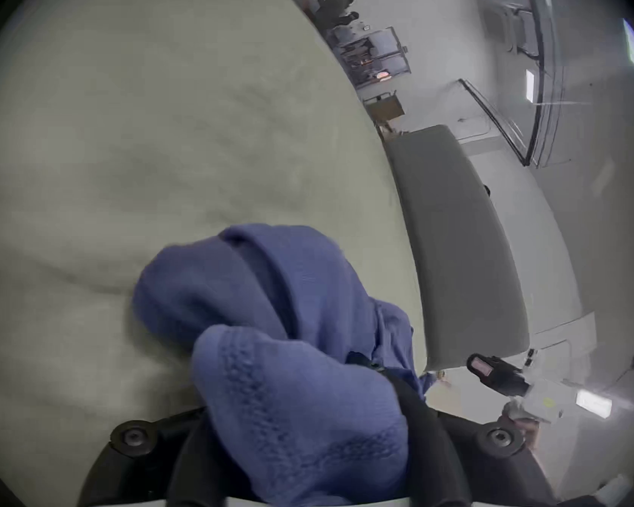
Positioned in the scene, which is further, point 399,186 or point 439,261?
point 399,186

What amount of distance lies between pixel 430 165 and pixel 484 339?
0.984 meters

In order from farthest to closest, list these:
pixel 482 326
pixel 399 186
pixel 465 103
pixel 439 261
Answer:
1. pixel 465 103
2. pixel 399 186
3. pixel 439 261
4. pixel 482 326

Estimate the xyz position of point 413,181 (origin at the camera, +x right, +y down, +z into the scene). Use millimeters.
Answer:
(560, -422, 1136)

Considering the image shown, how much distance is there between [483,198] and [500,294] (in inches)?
19.58

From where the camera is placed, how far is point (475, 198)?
35.33 inches

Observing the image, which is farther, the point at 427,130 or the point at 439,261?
the point at 427,130

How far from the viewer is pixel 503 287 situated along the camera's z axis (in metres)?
0.696

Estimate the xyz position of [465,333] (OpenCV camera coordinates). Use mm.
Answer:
(626, 331, 728)

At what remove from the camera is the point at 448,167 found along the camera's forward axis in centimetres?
104.2

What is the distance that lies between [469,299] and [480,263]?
0.574 feet

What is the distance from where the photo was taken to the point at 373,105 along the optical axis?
447.0cm

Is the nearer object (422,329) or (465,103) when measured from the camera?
(422,329)

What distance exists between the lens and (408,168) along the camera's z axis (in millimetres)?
1186

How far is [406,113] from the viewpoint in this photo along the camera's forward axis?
20.614 ft

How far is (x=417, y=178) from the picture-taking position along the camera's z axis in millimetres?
1130

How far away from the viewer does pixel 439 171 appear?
3.503ft

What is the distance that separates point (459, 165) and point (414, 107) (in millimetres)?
7309

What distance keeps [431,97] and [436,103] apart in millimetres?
332

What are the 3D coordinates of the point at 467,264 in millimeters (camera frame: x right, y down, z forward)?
(681, 46, 826)

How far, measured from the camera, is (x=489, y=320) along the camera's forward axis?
27.05 inches

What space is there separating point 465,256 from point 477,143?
8019mm

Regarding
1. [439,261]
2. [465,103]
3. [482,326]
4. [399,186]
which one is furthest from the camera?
[465,103]
